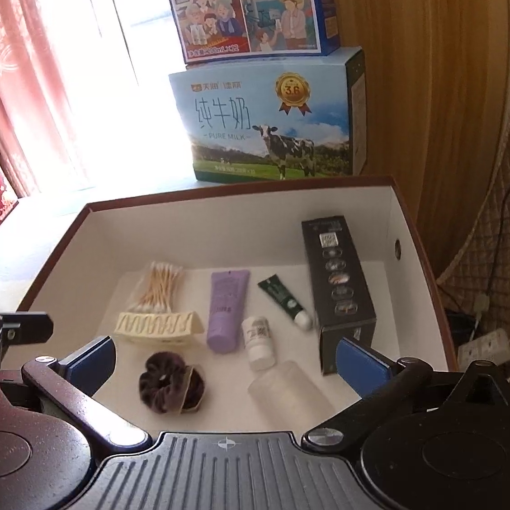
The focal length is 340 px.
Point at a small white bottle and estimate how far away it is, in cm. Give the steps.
Position in the image: (258, 342)
Edge pixels: (253, 316), (263, 369)
Size in pixels = √((263 - 253)² + (369 - 316)²) = 54 px
True size ≈ 5.3 cm
Depth = focal length × true size / size in pixels = 340 × 5.3 / 54 = 33.4 cm
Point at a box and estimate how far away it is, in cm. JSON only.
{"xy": [278, 117], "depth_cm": 43.3}
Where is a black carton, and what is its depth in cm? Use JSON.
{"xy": [341, 295], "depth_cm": 25.9}
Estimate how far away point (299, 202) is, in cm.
33.4
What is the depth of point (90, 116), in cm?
143.0
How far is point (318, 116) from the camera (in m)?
0.401
